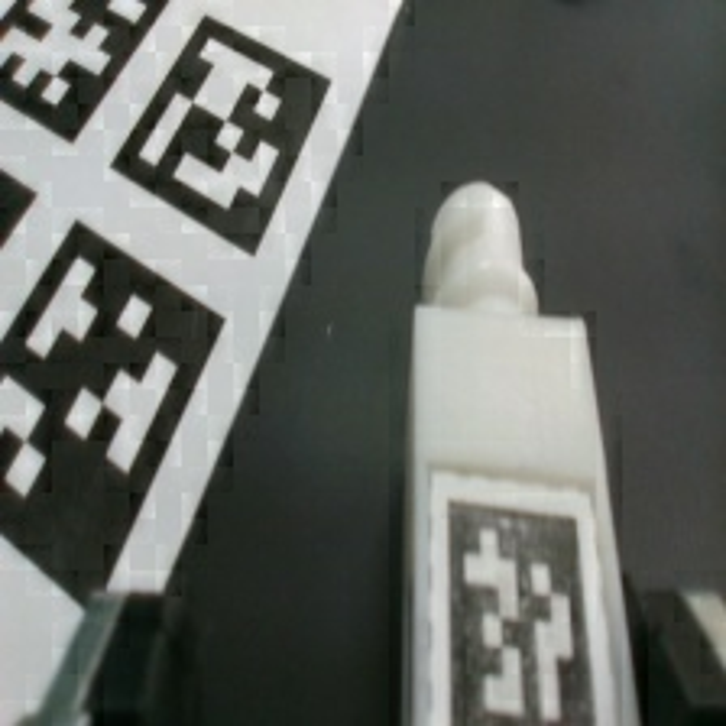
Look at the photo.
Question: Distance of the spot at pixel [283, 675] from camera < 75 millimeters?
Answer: nope

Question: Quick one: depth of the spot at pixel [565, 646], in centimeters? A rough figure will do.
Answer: approximately 7 centimeters

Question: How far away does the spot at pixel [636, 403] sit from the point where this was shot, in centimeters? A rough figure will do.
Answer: approximately 12 centimeters

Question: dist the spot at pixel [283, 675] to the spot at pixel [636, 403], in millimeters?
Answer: approximately 89 millimeters

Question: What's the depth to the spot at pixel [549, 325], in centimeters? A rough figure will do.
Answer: approximately 9 centimeters

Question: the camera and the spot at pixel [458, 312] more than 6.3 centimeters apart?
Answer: yep

